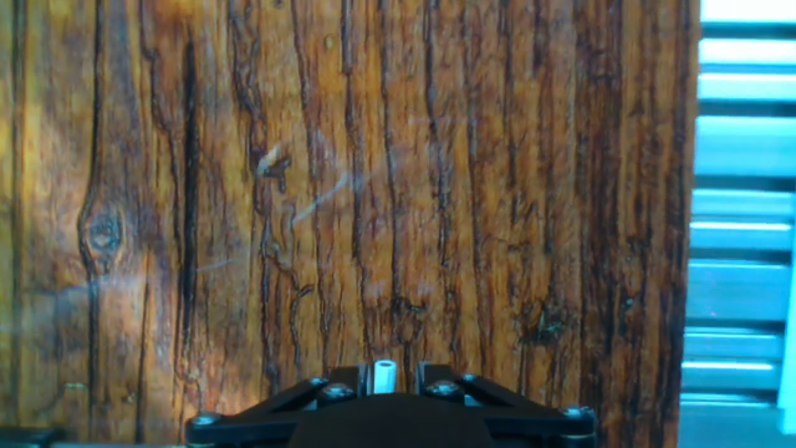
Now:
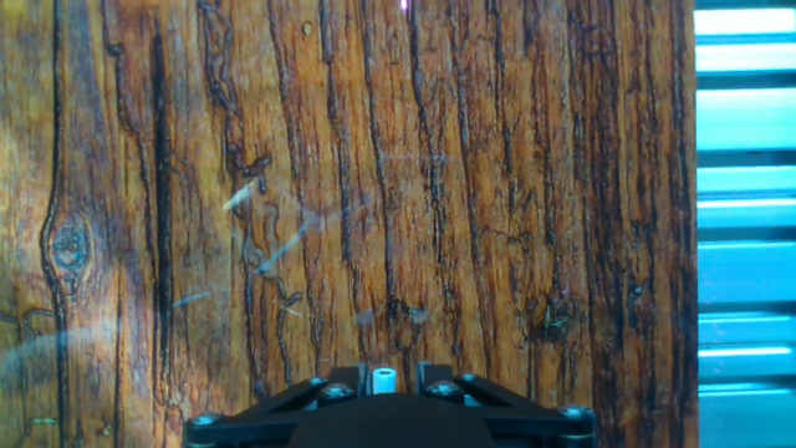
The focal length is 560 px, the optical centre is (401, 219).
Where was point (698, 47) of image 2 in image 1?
[701, 75]
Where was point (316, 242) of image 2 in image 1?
[329, 239]
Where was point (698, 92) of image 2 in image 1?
[699, 118]
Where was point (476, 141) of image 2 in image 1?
[483, 154]
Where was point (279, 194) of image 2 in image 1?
[296, 194]
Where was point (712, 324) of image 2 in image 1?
[698, 337]
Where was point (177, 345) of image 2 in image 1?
[197, 325]
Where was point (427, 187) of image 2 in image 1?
[434, 194]
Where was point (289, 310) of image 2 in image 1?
[301, 300]
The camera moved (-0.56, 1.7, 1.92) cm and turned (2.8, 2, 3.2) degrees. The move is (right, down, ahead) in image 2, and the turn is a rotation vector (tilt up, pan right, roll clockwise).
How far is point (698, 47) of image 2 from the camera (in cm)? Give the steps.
In image 1: (701, 75)
Lens distortion: small
With the camera's turn undone = (701, 75) rotated by (-2.8, -2, -3.2) degrees = (666, 91)
Parallax in y = 91 - 47 = 44 px
Pixels from centre = 91 - 219 = -128 px
Depth = (focal length * move down - pixels from centre * move ahead) / parallax = (560 * 1.7 - (-128) * 1.92) / 44 = (952 - (-245.76)) / 44 = 1197.76 / 44 = 27.2 cm
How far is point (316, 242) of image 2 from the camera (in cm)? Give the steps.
In image 1: (329, 239)
Lens distortion: small
With the camera's turn undone = (329, 239) rotated by (-2.8, -2, -3.2) degrees = (311, 271)
Parallax in y = 271 - 242 = 29 px
Pixels from centre = 271 - 219 = 52 px
Depth = (focal length * move down - pixels from centre * move ahead) / parallax = (560 * 1.7 - 52 * 1.92) / 29 = (952 - 99.84) / 29 = 852.16 / 29 = 29.4 cm
